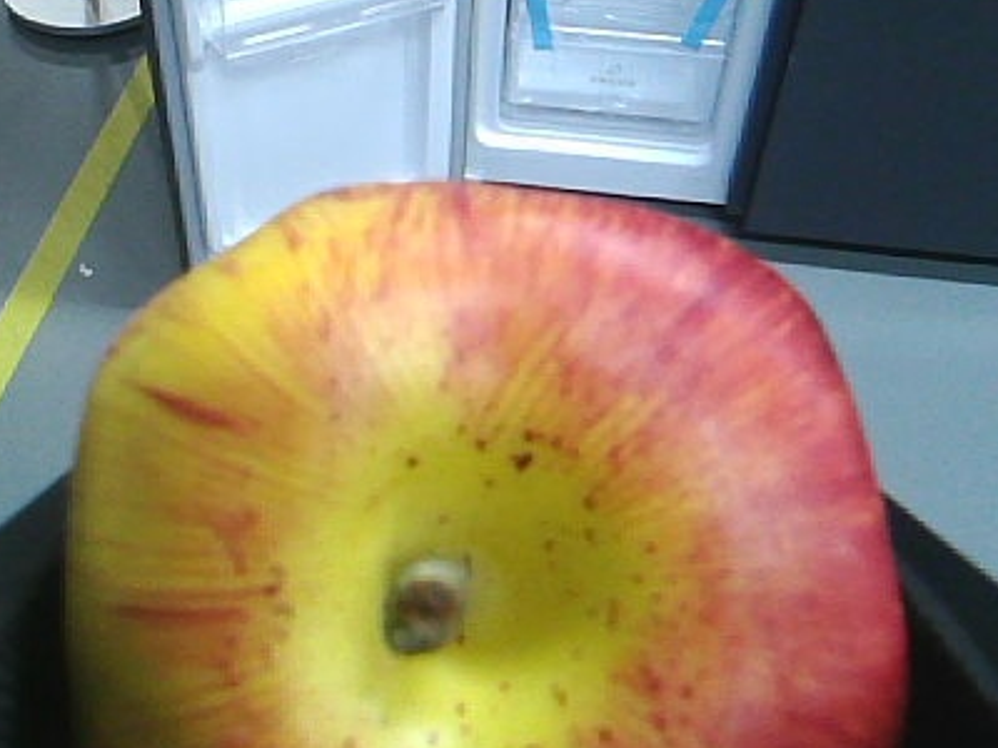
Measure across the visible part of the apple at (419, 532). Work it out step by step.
True size ~ 6.1 cm
Edges: (71, 532), (886, 532)
Apparent size = 886 - 71 = 815 px
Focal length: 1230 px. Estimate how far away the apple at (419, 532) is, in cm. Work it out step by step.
Depth = focal length * true size / apparent size = 1230 * 6.1 / 815 = 9.2 cm
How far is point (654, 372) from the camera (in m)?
0.093
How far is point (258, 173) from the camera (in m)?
1.465
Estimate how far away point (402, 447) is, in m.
0.091
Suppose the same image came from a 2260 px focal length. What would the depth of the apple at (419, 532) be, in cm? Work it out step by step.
Depth = focal length * true size / apparent size = 2260 * 6.1 / 815 = 16.9 cm
